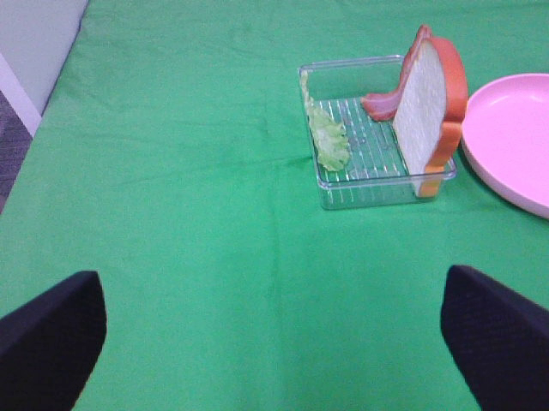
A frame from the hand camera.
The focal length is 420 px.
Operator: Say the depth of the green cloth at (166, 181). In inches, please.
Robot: 18.8
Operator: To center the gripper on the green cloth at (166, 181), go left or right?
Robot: left
